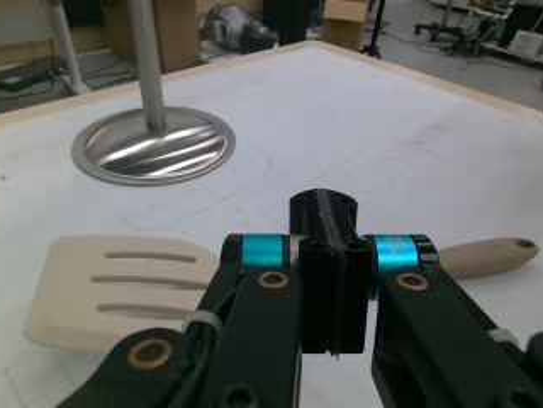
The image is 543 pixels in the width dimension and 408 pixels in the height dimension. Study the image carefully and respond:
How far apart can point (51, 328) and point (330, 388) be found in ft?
0.429

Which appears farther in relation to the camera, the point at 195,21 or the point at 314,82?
the point at 195,21

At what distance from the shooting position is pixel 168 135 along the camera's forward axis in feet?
1.171

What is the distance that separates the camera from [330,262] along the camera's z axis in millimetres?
71

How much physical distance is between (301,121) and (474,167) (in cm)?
18.6

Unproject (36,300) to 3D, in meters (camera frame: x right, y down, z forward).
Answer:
(-0.103, 0.042, 0.164)

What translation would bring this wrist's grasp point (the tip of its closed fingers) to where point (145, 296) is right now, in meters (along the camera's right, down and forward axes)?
(-0.075, 0.038, 0.070)

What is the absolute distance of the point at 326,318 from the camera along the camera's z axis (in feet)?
0.244

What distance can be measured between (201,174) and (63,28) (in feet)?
5.892

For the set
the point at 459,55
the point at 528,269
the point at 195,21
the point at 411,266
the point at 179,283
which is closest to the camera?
the point at 411,266

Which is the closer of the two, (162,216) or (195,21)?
(162,216)

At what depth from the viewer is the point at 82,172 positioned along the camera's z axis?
315 mm

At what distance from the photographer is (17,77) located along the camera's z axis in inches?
75.76

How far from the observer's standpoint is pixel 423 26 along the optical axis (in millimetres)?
3343

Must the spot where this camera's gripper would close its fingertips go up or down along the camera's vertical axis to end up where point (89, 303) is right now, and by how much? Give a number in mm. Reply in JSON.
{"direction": "down", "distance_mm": 38}

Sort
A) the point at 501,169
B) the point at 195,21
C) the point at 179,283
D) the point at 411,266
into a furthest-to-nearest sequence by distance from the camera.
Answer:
the point at 195,21 → the point at 501,169 → the point at 179,283 → the point at 411,266

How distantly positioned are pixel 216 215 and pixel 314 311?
21.5 centimetres

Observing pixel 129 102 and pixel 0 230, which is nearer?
pixel 0 230

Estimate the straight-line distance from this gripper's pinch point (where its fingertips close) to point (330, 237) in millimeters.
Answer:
37

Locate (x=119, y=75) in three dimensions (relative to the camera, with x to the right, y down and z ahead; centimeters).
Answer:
(-87.3, -73.9, 214.4)

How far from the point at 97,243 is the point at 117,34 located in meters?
2.518

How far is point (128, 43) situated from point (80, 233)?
2.385 metres

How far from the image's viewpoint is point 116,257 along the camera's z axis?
201 mm

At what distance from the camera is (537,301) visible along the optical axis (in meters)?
0.233

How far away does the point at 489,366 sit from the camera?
48 mm

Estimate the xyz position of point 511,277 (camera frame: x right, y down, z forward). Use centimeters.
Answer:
(16.7, 5.1, 24.8)

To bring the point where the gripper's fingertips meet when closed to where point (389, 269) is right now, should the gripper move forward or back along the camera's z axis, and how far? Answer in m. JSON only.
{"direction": "back", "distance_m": 0.039}
